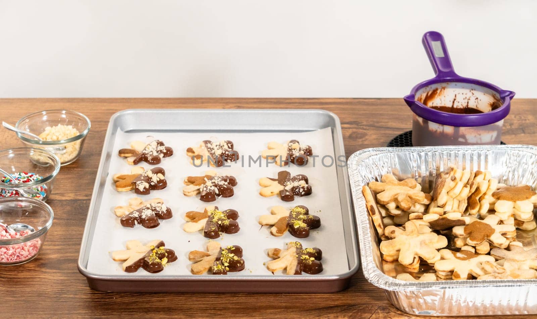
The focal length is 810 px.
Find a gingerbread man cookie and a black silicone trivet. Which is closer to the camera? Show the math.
Gingerbread man cookie: pixel (412, 244), depth ~ 98.6 cm
Black silicone trivet: pixel (405, 140), depth ~ 124.1 cm
Compare the depths: 98.6 < 124.1
Closer: gingerbread man cookie
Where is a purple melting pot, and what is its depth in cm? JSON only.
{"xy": [455, 104], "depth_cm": 118.5}
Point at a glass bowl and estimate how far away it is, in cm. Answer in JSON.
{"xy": [52, 139], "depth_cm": 120.7}
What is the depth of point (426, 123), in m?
1.123
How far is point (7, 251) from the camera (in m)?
1.007
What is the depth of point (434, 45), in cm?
118.8
